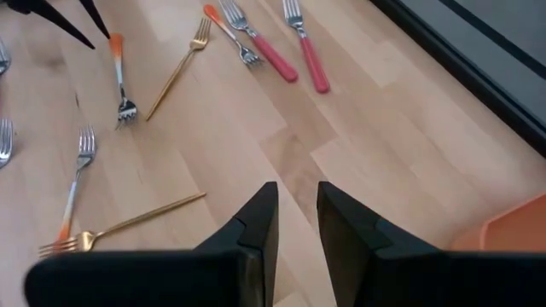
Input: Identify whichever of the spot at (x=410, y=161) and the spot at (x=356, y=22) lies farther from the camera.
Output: The spot at (x=356, y=22).
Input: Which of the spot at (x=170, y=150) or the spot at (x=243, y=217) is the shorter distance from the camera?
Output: The spot at (x=243, y=217).
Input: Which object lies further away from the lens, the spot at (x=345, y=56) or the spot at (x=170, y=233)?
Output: The spot at (x=345, y=56).
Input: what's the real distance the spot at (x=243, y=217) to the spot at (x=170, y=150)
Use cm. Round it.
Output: 31 centimeters.
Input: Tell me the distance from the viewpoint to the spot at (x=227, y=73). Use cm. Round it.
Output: 41 centimeters.
